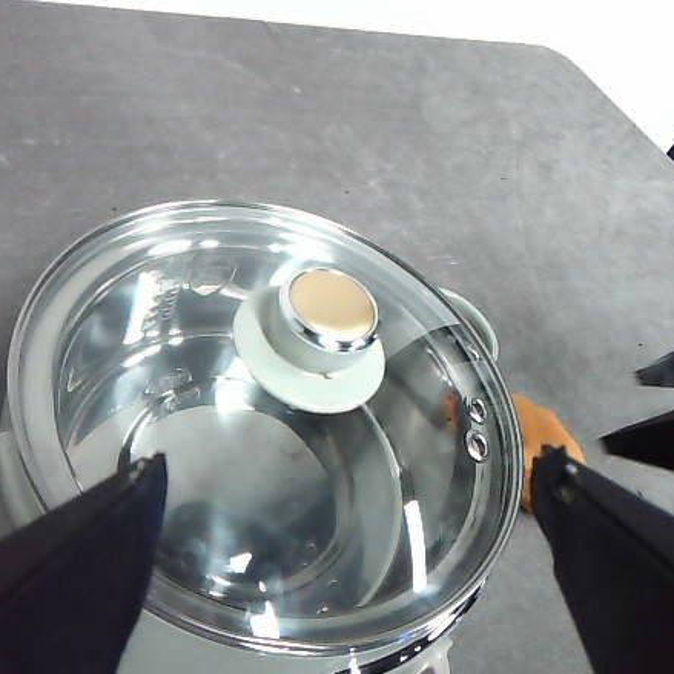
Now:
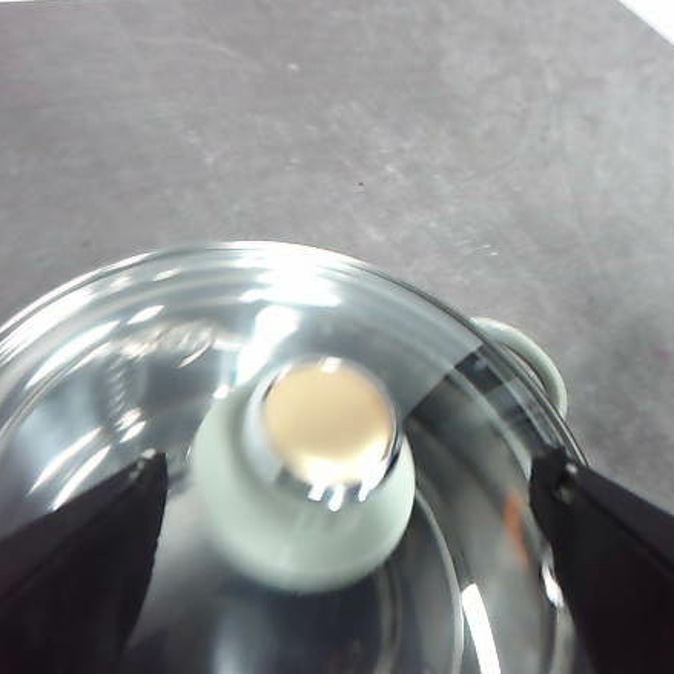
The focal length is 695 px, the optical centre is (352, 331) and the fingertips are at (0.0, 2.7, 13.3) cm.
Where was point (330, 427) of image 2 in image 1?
[333, 309]
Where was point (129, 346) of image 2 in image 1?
[170, 271]
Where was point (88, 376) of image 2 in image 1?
[138, 290]
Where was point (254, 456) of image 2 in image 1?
[282, 322]
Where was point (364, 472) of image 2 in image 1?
[352, 338]
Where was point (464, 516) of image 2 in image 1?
[404, 430]
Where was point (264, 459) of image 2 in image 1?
[290, 321]
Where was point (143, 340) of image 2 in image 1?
[181, 269]
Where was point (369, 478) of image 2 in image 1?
[355, 343]
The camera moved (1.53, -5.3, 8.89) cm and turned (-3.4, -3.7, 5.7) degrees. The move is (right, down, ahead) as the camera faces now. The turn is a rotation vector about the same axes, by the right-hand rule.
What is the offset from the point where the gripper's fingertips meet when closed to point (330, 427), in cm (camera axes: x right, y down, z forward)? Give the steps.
Match in image 1: (333, 309)
Lens distortion: small
Without the rotation = (333, 309) rotated by (3.4, 3.7, -5.7) degrees = (374, 267)
Disparity in y = 267 − 427 = -160 px
Pixels from centre = 267 − 331 = -64 px
Depth = (focal length × move down − pixels from centre × move ahead) ÷ disparity = (695 × (-5.3) − (-64) × 8.89) ÷ (-160) = (-3683.5 − (-568.96)) ÷ (-160) = -3114.54 ÷ (-160) = 19.5 cm
Right of the camera = (x − centre x) × depth ÷ focal length = (330 − 352) × 19.5 ÷ 695 = -0.6 cm
Down from the camera = (y − centre y) × depth ÷ focal length = (427 − 331) × 19.5 ÷ 695 = 2.7 cm
Offset = (right, down, depth) − fingertips = (-0.6, 2.7, 19.5) − (0.0, 2.7, 13.3) = (-0.6, 0.0, 6.2) cm
Between the fingers? no
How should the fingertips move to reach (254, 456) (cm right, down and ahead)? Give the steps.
Match in image 1: (282, 322)
Lens distortion: small
Without the rotation = (282, 322) rotated by (3.4, 3.7, -5.7) degrees = (324, 286)
Disparity in y = 286 − 456 = -170 px
Pixels from centre = 286 − 331 = -45 px
Depth = (focal length × move down − pixels from centre × move ahead) ÷ disparity = (695 × (-5.3) − (-45) × 8.89) ÷ (-170) = (-3683.5 − (-400.05)) ÷ (-170) = -3283.45 ÷ (-170) = 19.3 cm
Right of the camera = (x − centre x) × depth ÷ focal length = (254 − 352) × 19.3 ÷ 695 = -2.7 cm
Down from the camera = (y − centre y) × depth ÷ focal length = (456 − 331) × 19.3 ÷ 695 = 3.5 cm
Offset = (right, down, depth) − fingertips = (-2.7, 3.5, 19.3) − (0.0, 2.7, 13.3) = (-2.7, 0.8, 6.0) cm
Between the fingers? no
